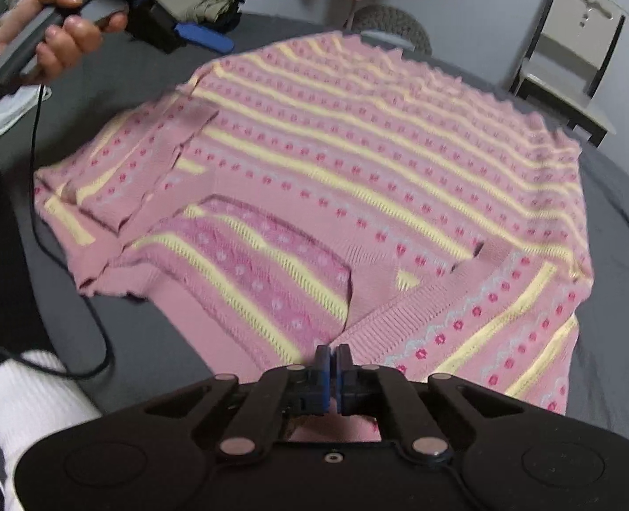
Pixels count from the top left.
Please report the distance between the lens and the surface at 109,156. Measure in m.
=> 0.254
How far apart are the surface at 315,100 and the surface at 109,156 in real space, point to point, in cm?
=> 22.4
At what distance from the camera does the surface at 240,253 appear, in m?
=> 0.215
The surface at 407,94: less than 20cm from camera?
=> No
